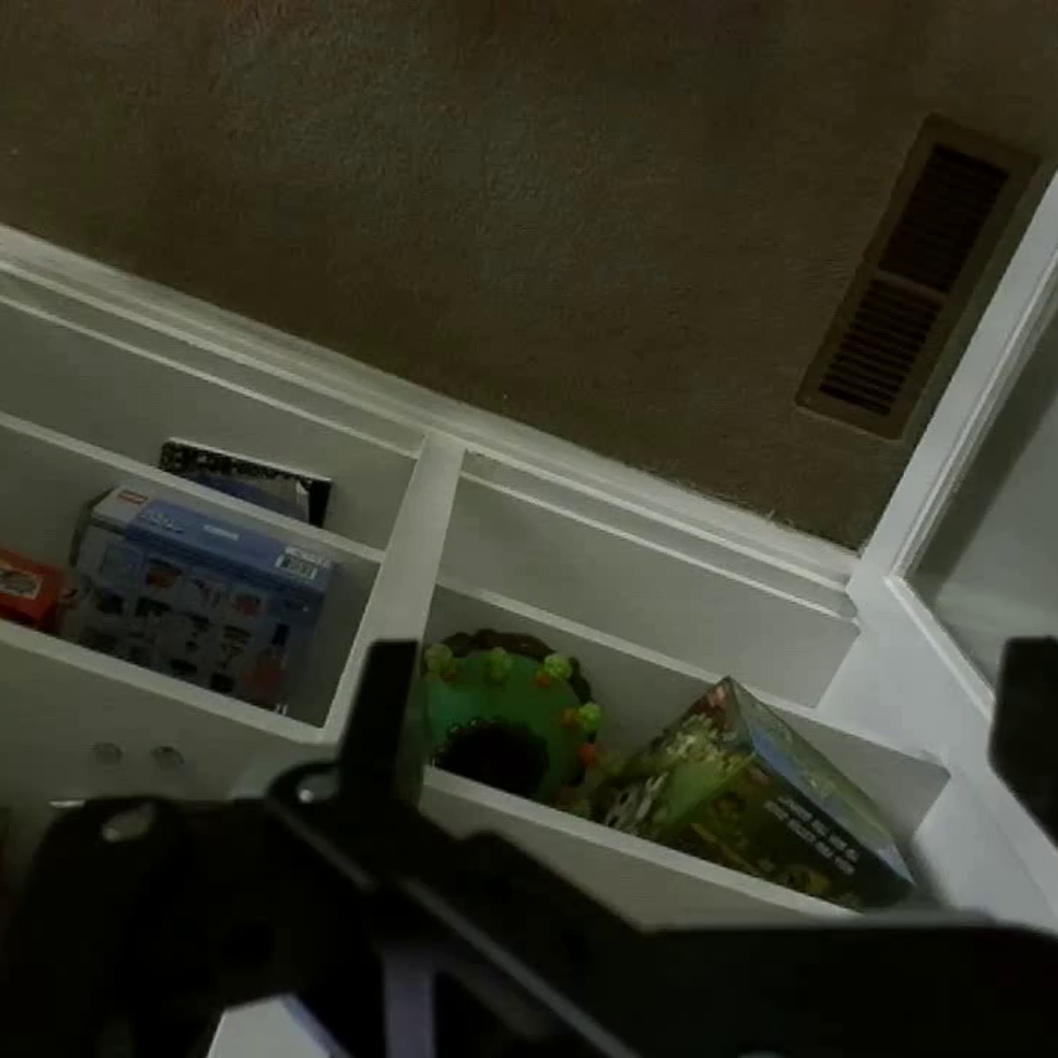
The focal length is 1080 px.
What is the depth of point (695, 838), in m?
0.85
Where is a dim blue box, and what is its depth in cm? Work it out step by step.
Position in the image: (199, 600)
Edge pixels: (74, 551), (310, 636)
Span in the image = √((310 - 74)² + (636 - 551)²) = 251 px
True span ≈ 19.6 cm
Distance from the camera = focal length · true span / span in the image = 1080 · 19.6 / 251 = 84.3 cm
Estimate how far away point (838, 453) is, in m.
1.25
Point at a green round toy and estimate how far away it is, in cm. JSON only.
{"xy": [512, 714], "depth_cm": 88.9}
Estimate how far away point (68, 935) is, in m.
0.09
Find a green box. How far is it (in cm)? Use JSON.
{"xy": [728, 791], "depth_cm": 83.2}
